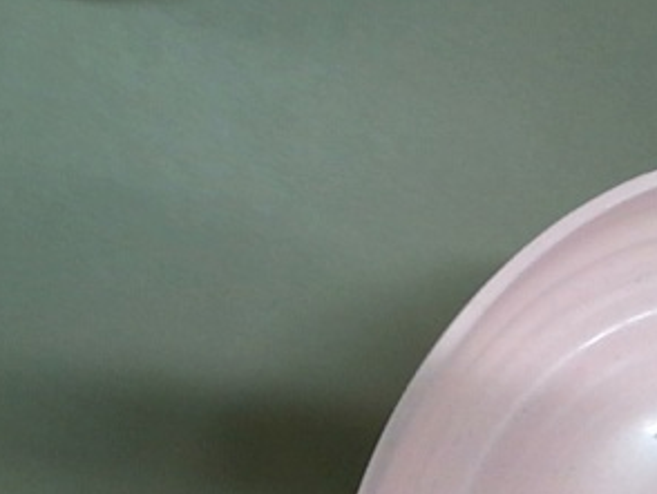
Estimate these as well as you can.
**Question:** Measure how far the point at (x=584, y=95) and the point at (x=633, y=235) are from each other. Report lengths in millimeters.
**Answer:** 151 millimeters

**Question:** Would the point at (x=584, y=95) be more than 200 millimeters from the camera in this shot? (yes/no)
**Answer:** Yes

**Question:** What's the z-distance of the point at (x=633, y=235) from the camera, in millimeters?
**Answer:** 189 millimeters

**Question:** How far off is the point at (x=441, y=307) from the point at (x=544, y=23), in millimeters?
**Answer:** 112 millimeters

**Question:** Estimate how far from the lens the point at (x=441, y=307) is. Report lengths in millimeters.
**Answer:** 321 millimeters

